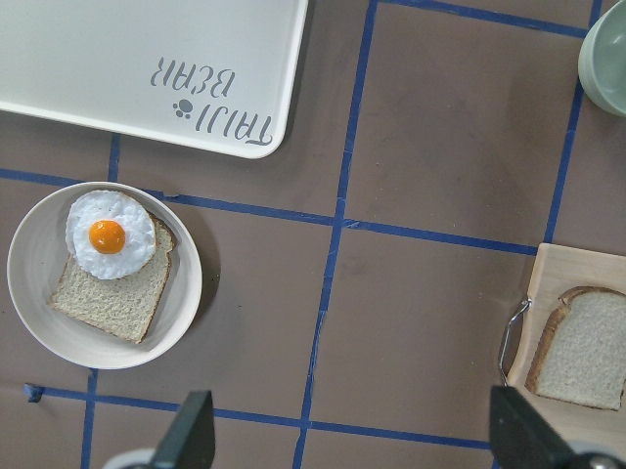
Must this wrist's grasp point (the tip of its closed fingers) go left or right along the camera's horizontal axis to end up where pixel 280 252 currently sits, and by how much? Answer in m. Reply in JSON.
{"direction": "left", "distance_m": 0.050}

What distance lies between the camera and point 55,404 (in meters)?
0.512

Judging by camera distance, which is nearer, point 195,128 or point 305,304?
point 195,128

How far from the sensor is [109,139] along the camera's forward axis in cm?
47.6

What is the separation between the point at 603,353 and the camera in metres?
0.501

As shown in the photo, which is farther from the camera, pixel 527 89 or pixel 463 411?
pixel 463 411

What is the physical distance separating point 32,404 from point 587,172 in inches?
26.39

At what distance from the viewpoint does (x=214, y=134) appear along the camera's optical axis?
0.477 meters

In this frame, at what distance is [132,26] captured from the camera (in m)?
0.460

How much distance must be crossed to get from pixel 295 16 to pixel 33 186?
32.7 centimetres

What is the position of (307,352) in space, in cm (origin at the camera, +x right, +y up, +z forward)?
(-0.8, -13.3, 51.4)

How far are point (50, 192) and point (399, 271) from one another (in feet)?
1.261

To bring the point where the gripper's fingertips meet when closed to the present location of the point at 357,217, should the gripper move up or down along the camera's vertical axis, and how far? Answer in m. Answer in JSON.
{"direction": "up", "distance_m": 0.076}

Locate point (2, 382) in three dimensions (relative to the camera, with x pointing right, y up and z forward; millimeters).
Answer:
(-351, -167, 507)

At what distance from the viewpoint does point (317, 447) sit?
1.738 ft

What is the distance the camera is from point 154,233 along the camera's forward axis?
18.31 inches

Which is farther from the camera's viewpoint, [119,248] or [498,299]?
[498,299]

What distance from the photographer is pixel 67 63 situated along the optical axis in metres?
0.463

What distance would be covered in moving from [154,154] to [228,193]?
87 millimetres

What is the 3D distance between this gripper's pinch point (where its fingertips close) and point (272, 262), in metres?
0.344

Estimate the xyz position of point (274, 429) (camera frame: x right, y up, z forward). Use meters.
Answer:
(-0.047, -0.225, 0.525)

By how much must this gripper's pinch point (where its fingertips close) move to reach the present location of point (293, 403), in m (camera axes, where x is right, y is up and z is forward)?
(-0.036, -0.136, 0.361)

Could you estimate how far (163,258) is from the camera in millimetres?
475

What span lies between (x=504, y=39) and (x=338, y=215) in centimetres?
25.2
